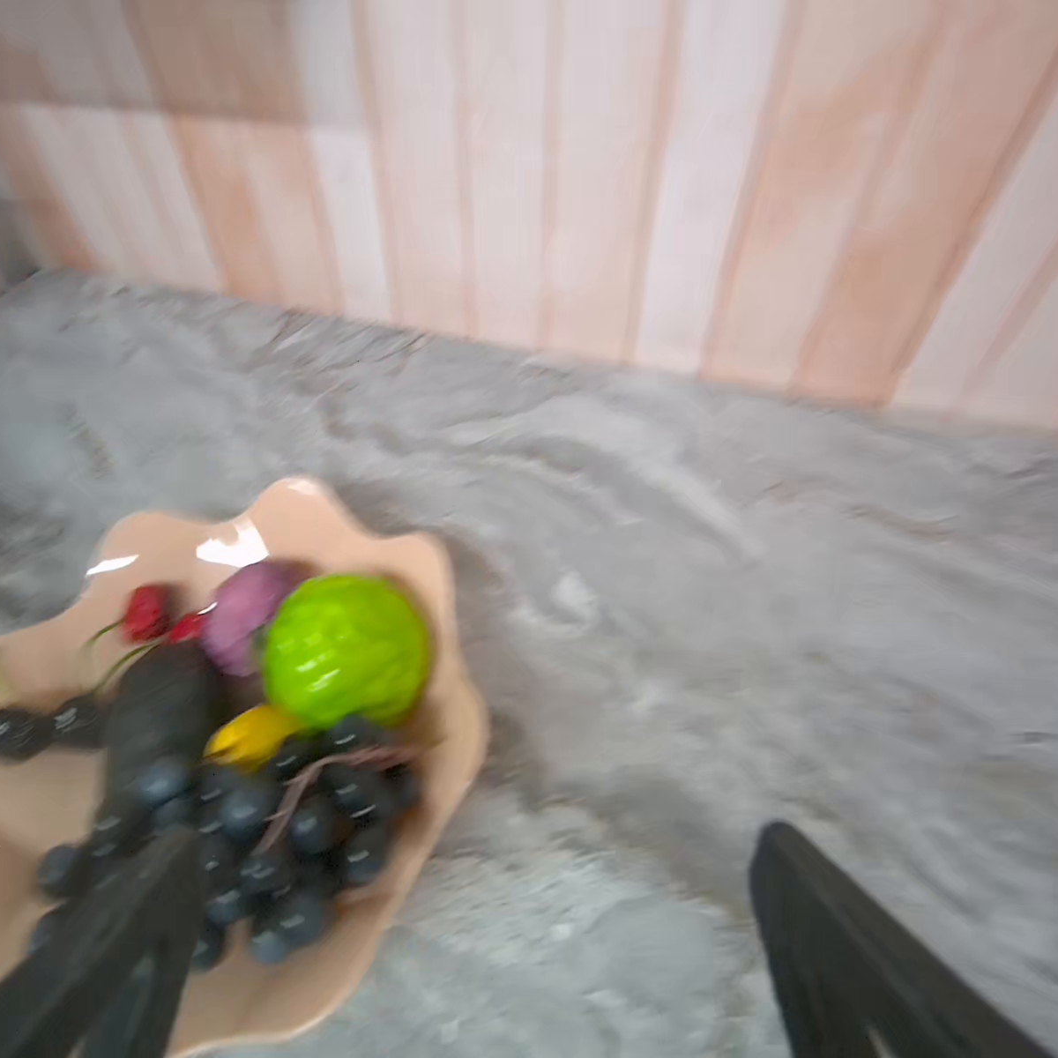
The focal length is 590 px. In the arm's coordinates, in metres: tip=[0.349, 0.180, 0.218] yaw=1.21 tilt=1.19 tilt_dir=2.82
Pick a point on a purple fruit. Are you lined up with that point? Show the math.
Purple fruit: pixel (254, 592)
Where the gripper would land if lowered straight down: (509, 992)
Offset right in the image ≈ -0.120 m
Offset up in the image ≈ 0.147 m
Image right, in the arm's axes = (cos(yaw), sin(yaw)) = (cos(1.21), sin(1.21)) = (0.353, 0.936)
Image up, in the arm's axes = (-sin(yaw), cos(yaw)) = (-0.936, 0.353)
Move = offset right × image right + offset up × image up = -0.120 × (0.353, 0.936) + 0.147 × (-0.936, 0.353) = (-0.180, -0.060) m
Goal = tip + move = (0.349, 0.180) + (-0.180, -0.060) = (0.169, 0.120) m
Length of the move = √((-0.180)² + (-0.060)²) = 0.190 m
Lined up (within 0.02 m)? 0.190 ≥ 0.02, so no
